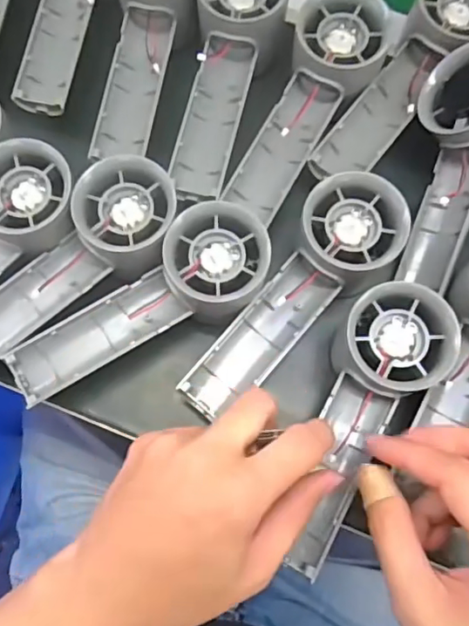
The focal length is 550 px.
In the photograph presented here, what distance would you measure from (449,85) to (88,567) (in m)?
0.326

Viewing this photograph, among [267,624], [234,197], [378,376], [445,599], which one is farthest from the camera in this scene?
[267,624]

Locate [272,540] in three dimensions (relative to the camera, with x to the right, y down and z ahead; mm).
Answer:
(17, 103, 245)

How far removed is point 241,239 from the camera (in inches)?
11.99

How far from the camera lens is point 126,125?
1.153 feet

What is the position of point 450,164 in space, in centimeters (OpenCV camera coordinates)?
(13.1, -9.0, 34.3)

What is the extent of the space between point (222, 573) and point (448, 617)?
0.092m

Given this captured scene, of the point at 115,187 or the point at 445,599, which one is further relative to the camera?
the point at 115,187

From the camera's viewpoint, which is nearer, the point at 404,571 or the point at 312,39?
the point at 404,571

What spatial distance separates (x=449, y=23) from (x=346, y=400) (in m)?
0.238

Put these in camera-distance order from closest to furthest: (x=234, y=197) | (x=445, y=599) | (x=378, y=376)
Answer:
(x=445, y=599)
(x=378, y=376)
(x=234, y=197)

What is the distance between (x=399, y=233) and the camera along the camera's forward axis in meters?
0.305

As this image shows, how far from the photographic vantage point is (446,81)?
0.336 m

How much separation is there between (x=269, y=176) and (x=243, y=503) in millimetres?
206

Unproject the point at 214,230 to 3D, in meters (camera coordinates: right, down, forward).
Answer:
(-0.012, -0.046, 0.307)

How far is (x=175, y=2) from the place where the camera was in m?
0.353

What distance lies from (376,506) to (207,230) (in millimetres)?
166

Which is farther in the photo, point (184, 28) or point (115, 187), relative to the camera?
point (184, 28)

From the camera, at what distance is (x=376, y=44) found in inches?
13.32

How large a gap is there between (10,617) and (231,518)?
0.116 meters

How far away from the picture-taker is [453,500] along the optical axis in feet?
0.746

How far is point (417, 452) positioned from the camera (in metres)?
0.243

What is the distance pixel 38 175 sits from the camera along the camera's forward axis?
1.024 feet
